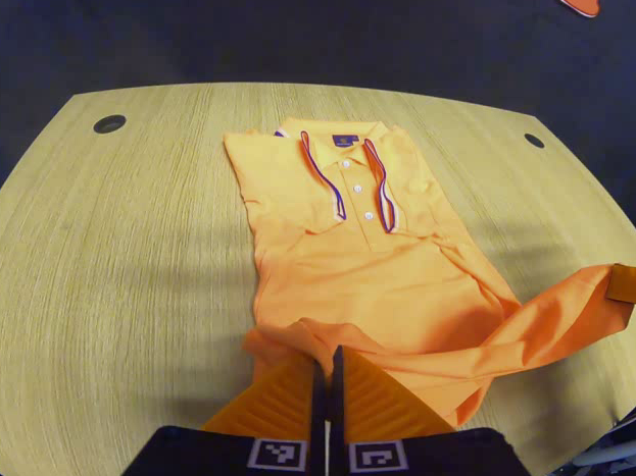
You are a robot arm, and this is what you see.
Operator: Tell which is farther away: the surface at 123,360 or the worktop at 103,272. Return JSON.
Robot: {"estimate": "worktop at 103,272"}
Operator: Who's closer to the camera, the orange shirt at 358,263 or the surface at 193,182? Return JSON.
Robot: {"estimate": "orange shirt at 358,263"}
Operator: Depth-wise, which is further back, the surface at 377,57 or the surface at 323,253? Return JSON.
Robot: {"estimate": "surface at 377,57"}
